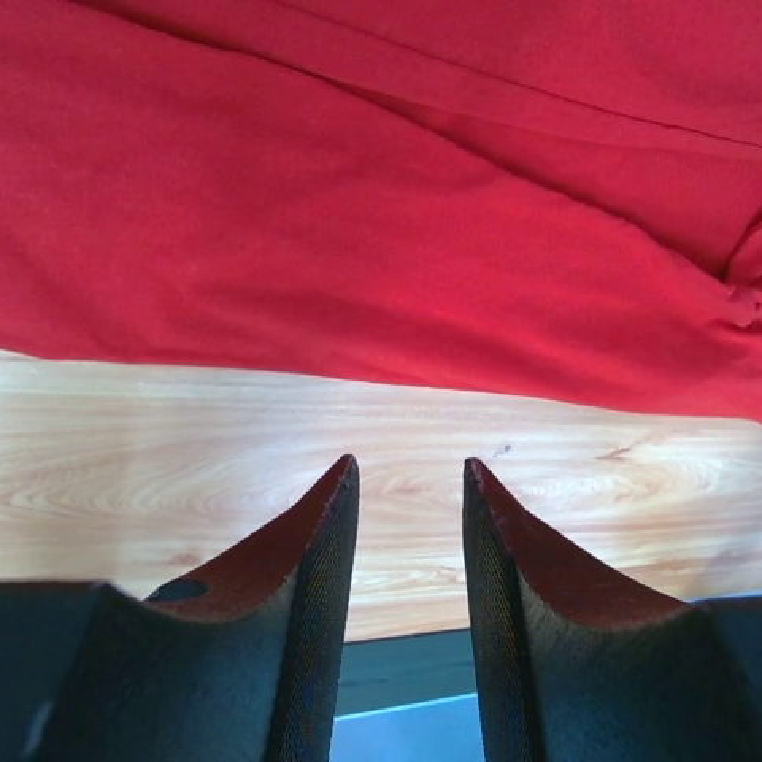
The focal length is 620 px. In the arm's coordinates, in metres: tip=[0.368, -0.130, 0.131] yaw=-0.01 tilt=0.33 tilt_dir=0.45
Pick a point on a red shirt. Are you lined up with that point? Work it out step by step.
Red shirt: pixel (373, 191)
Where the gripper would land: (321, 246)
Gap right in the picture ≈ 0.020 m
Gap up in the picture ≈ 0.019 m
Picture right, in the arm's axes = (cos(yaw), sin(yaw)) = (cos(-0.01), sin(-0.01)) = (1.000, -0.010)
Picture up, in the arm's axes = (-sin(yaw), cos(yaw)) = (0.010, 1.000)
Move = gap right · picture right + gap up · picture up = 0.020 · (1.000, -0.010) + 0.019 · (0.010, 1.000) = (0.020, 0.019) m
Target = tip + move = (0.368, -0.130) + (0.020, 0.019) = (0.388, -0.111) m
Length of the move = √(0.020² + 0.019²) = 0.028 m
Lined up (within 0.02 m)? 0.028 ≥ 0.02, so no
